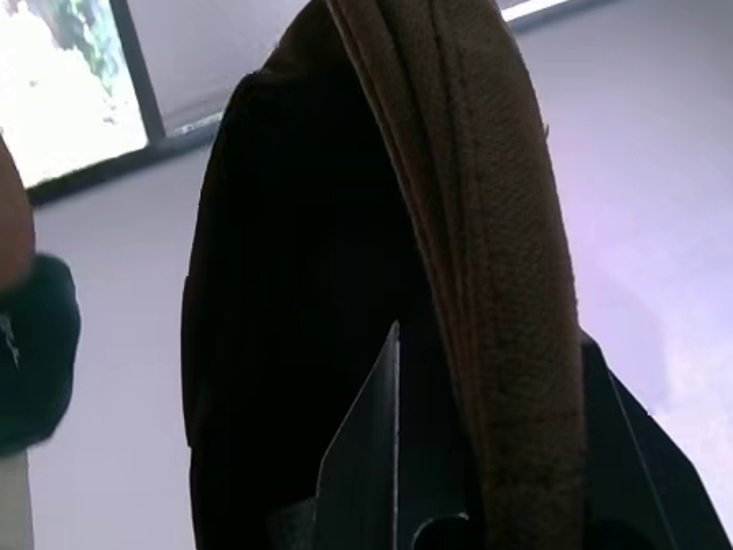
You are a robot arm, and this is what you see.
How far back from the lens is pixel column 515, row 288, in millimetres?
63 millimetres

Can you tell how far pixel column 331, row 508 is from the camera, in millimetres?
59 millimetres

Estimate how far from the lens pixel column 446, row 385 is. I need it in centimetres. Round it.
7 centimetres

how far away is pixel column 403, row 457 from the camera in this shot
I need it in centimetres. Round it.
6 centimetres

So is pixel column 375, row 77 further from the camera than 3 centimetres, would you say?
yes

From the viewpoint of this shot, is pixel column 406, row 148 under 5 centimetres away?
no

